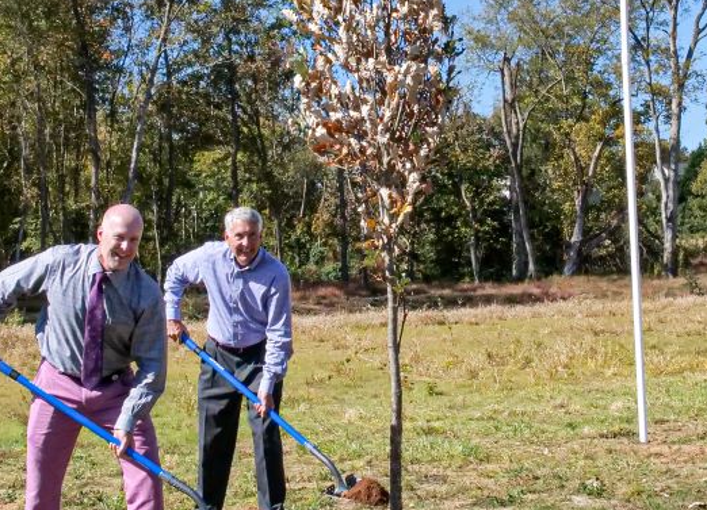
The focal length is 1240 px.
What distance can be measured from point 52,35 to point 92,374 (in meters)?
33.9

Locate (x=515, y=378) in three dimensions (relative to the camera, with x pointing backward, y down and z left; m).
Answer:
(-17.72, 1.75, -2.32)

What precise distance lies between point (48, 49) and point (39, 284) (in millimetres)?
34269

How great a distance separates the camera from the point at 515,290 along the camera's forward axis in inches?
1650

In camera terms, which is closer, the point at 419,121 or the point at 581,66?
the point at 419,121

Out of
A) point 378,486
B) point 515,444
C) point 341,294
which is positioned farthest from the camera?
point 341,294

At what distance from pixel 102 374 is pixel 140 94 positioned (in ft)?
128

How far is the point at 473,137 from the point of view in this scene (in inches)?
2176

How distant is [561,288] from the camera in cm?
4236

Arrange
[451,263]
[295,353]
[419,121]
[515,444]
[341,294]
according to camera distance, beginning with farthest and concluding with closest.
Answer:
1. [451,263]
2. [341,294]
3. [295,353]
4. [515,444]
5. [419,121]

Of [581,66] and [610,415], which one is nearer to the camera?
[610,415]

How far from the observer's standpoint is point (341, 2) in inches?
242

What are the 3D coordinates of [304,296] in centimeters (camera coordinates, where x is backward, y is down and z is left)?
(-4330, 143, 169)

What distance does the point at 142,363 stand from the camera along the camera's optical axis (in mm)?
6569

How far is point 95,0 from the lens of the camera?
38.7 metres

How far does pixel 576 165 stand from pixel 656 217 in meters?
10.7

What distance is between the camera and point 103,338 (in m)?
6.43

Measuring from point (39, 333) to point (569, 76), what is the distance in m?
45.2

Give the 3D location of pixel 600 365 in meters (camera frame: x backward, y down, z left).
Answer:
(-18.66, 1.67, -3.73)

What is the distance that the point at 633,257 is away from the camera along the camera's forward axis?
12.0 metres

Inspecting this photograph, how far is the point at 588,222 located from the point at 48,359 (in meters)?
51.7

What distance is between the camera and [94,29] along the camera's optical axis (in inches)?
1538

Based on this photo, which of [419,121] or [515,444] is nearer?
[419,121]
